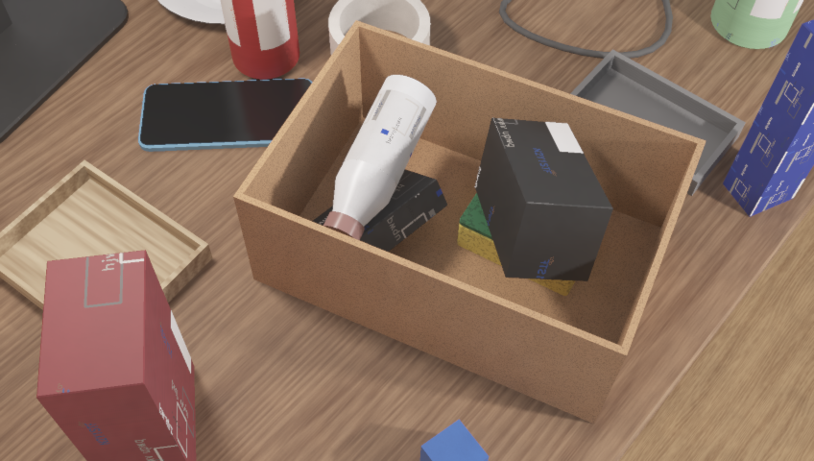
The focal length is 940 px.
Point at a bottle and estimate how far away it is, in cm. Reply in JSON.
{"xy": [379, 154], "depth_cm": 72.5}
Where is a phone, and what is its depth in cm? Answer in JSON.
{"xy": [217, 113], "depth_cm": 87.4}
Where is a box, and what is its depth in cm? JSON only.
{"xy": [540, 201], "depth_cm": 64.8}
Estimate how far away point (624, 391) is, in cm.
73.5
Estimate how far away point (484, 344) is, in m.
0.696
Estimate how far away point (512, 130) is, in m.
0.726
